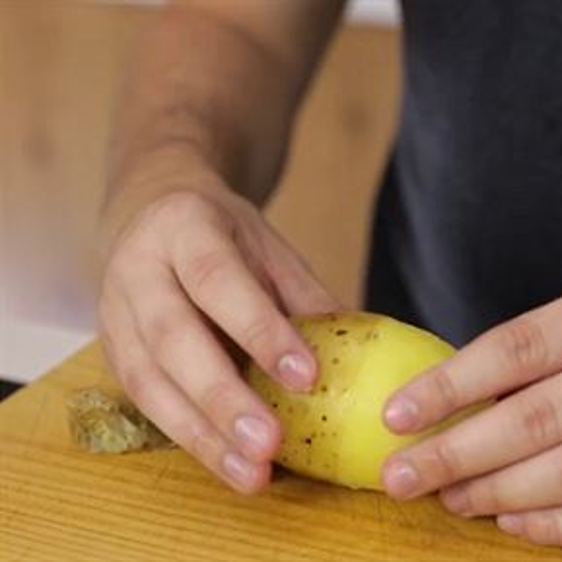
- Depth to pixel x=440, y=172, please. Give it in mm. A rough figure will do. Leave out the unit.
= 985
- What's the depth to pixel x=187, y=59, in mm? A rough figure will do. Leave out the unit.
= 903
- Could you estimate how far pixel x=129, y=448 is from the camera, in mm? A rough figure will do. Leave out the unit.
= 725
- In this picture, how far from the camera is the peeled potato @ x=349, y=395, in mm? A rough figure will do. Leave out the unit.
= 683
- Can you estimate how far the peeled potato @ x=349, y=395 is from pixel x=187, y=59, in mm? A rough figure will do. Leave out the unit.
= 277
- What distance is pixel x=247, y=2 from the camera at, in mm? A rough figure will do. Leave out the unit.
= 942
